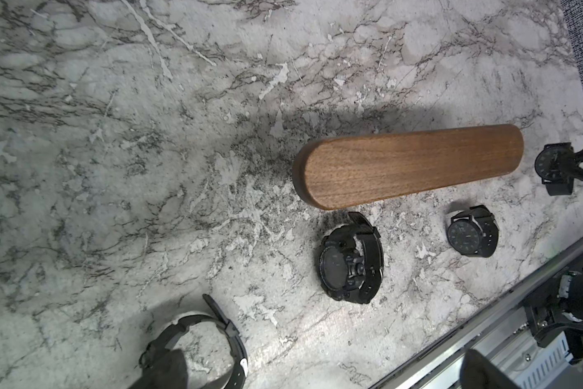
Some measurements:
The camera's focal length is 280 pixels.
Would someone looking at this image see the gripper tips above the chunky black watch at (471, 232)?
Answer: No.
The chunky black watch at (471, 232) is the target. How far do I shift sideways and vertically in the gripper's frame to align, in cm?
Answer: Move the gripper 17.7 cm right and 8.3 cm down.
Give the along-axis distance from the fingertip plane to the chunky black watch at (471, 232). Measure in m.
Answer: 0.210 m along the approach axis.
